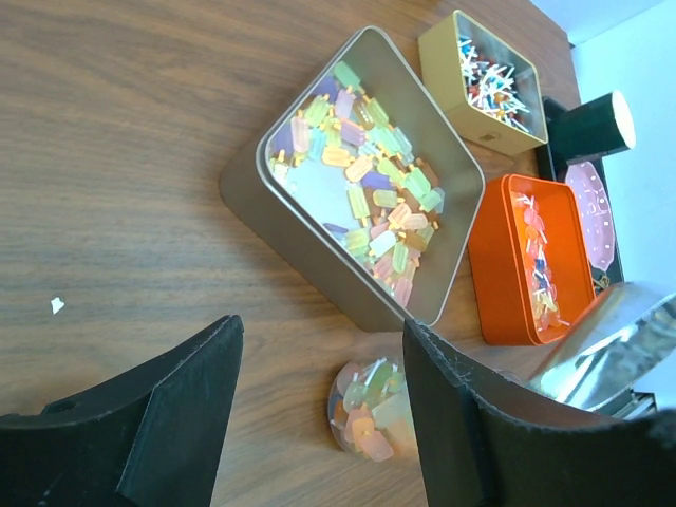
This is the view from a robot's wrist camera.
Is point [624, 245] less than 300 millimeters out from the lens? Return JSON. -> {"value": false}
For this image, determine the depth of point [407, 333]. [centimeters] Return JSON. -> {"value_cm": 13.7}
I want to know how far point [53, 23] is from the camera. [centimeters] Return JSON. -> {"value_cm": 23.1}
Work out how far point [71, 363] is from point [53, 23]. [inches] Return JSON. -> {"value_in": 7.5}
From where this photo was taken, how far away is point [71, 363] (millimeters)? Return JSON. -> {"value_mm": 210}
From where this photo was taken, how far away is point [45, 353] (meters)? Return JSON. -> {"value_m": 0.204}
